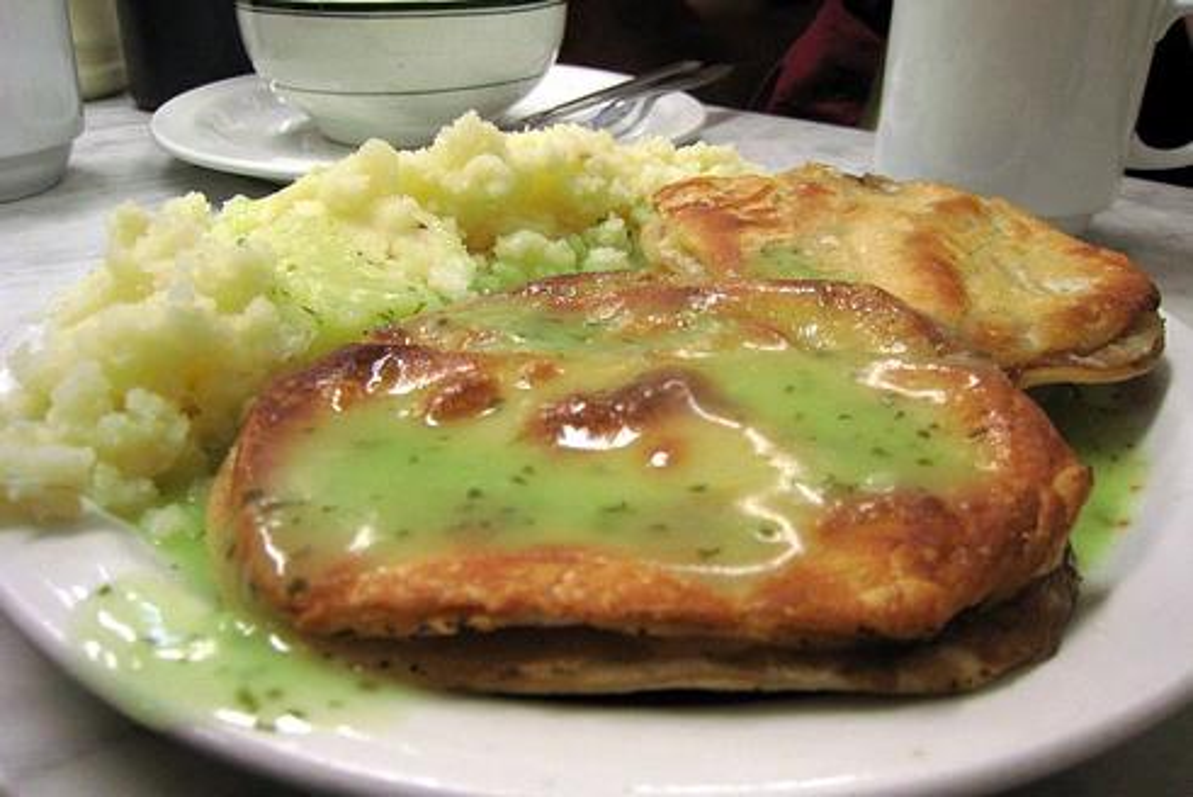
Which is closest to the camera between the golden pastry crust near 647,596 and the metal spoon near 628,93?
The golden pastry crust.
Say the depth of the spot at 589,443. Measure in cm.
Approximately 30.8 centimetres.
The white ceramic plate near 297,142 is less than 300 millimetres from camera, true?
Nope.
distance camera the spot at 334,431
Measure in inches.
Approximately 12.3 inches.
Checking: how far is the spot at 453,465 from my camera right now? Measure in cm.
Approximately 30.5 centimetres.
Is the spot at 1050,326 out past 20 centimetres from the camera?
Yep.
